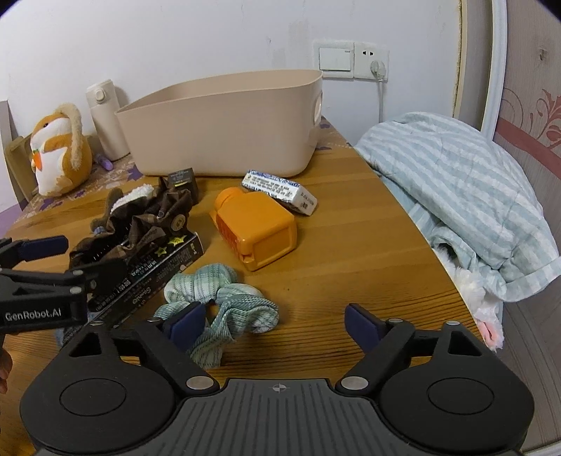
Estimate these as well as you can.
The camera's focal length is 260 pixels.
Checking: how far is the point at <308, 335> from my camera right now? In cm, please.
roughly 17.3 centimetres
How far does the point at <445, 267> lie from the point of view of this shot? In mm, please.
roughly 288 millimetres
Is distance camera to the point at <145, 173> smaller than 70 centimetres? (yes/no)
yes
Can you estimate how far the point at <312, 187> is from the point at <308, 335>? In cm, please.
roughly 18.9 centimetres
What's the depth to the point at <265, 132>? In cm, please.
roughly 26.9 centimetres
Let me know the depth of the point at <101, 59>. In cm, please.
roughly 35.4 centimetres
